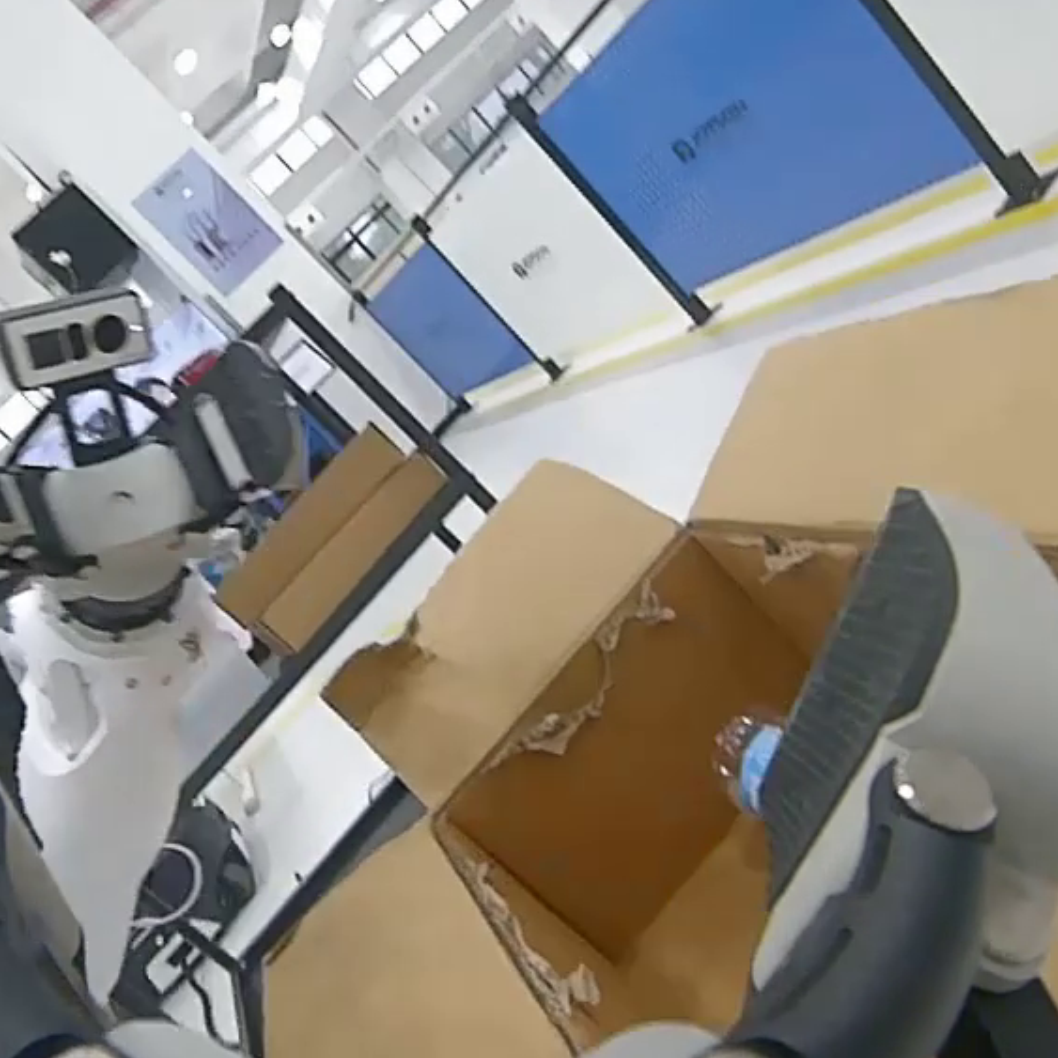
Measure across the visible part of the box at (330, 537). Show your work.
True span ≈ 28.4 cm
Opposite edges: (250, 628), (404, 454)
Span in pixels = √((404 - 250)² + (628 - 454)²) = 232 px
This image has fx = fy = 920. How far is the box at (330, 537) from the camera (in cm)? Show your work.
Depth = focal length · true span / span in pixels = 920 · 28.4 / 232 = 112.6 cm
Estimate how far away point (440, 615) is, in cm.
63.2
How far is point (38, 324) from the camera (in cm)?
39.9
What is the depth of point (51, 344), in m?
0.403
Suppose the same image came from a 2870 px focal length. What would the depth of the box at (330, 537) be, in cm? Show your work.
Depth = focal length · true span / span in pixels = 2870 · 28.4 / 232 = 351.3 cm
